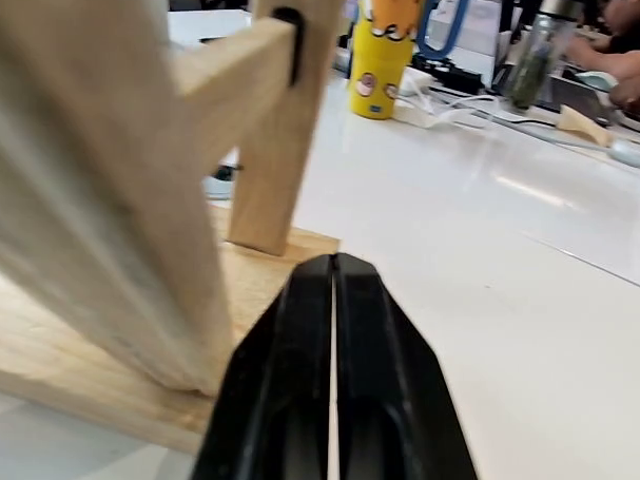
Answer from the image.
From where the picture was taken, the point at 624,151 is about 48 centimeters away.
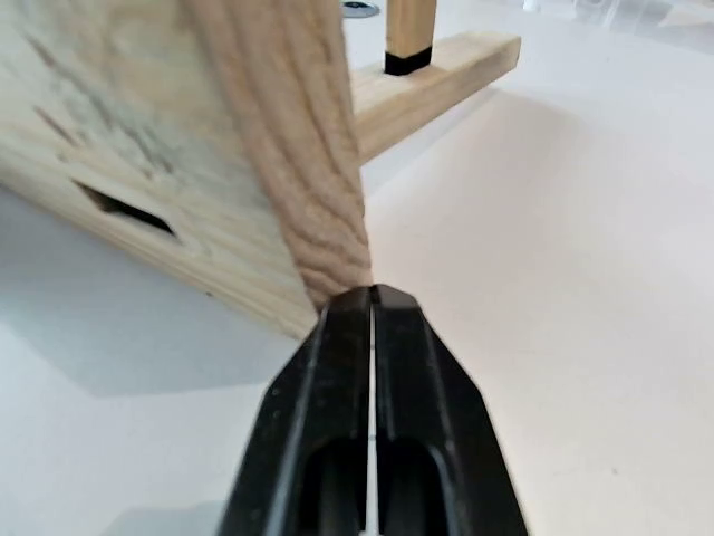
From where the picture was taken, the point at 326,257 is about 8 centimeters away.
